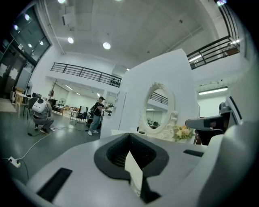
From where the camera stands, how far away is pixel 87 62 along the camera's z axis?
3451mm

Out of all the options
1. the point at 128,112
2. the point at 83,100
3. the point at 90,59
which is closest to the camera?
the point at 128,112

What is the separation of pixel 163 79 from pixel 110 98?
13.334 feet

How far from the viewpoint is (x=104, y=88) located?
3703 mm

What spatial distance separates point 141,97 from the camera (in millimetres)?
1244

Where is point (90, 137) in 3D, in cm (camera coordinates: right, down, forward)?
(-134.1, 115.3, 170.8)

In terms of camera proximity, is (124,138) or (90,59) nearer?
(124,138)

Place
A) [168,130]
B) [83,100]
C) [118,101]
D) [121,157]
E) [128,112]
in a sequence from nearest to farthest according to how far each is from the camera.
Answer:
1. [121,157]
2. [168,130]
3. [128,112]
4. [118,101]
5. [83,100]

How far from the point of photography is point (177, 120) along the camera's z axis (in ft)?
1.589

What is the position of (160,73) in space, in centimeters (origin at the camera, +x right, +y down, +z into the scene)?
(49.4, -48.3, 86.3)

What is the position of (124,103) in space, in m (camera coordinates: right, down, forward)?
(-0.182, -0.003, 2.148)

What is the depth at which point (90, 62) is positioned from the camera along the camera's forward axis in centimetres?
353.4

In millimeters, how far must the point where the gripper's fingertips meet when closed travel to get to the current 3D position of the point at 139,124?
914

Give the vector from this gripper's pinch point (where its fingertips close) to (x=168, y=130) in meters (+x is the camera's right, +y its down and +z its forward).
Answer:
(0.371, 0.208, 0.393)

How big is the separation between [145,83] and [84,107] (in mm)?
3314

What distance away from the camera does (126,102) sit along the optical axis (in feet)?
6.559

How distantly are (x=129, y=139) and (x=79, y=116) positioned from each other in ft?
11.565

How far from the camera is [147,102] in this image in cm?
99.2

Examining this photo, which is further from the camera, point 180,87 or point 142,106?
point 142,106

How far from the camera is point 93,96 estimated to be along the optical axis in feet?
15.434

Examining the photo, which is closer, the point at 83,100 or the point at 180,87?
the point at 180,87

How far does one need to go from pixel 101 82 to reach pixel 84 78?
120.5 centimetres

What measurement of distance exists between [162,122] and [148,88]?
670 millimetres

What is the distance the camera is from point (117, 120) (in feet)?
6.620

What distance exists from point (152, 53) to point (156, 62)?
3830 millimetres

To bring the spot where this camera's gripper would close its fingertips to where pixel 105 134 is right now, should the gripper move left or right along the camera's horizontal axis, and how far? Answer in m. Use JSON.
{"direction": "left", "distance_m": 0.814}

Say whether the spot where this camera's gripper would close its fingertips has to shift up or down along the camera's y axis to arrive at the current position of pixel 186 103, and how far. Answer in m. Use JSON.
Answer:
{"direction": "up", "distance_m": 0.054}
